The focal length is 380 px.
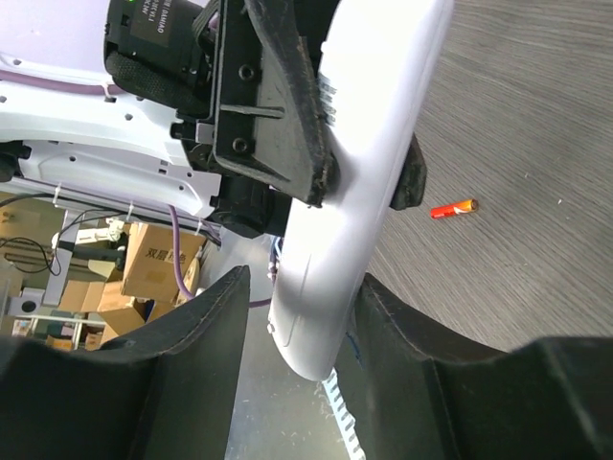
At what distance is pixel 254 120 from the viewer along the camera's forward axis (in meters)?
0.16

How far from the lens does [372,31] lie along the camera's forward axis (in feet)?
0.31

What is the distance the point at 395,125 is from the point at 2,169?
0.40 m

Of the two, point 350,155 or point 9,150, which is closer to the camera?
point 350,155

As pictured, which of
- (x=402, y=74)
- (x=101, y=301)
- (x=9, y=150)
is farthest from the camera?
(x=101, y=301)

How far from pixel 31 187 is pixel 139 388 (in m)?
0.78

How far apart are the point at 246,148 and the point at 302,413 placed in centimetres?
38.7

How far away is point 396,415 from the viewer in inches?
3.01

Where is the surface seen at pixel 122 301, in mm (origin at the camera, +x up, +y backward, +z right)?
(-534, -2779, -1385)

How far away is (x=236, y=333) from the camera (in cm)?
11.7

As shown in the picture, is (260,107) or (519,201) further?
(519,201)

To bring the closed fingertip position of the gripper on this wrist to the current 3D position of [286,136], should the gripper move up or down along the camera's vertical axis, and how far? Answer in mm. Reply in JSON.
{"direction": "up", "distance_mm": 48}

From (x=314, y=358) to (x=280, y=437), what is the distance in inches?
15.84

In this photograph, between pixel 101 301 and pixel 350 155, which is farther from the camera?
pixel 101 301

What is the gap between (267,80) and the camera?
147mm

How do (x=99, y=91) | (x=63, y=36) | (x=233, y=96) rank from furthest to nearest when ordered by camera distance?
(x=63, y=36) > (x=99, y=91) > (x=233, y=96)

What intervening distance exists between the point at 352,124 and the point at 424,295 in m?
0.27

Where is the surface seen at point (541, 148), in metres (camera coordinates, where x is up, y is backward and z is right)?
(0.062, -0.280, 0.176)

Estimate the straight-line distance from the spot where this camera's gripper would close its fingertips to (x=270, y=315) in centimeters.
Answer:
2.2

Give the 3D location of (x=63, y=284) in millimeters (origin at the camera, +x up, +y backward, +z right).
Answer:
(-109, -744, -489)

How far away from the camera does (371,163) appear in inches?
4.12

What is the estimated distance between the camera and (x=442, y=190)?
352 millimetres

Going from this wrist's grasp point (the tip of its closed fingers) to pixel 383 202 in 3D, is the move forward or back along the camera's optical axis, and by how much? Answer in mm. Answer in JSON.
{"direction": "back", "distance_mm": 38}

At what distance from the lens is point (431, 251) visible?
0.35 m

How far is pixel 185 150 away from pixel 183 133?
0.68 inches

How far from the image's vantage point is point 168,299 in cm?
101.4

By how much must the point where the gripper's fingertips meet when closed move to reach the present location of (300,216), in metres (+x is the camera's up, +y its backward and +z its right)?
(0.023, 0.017, 0.000)
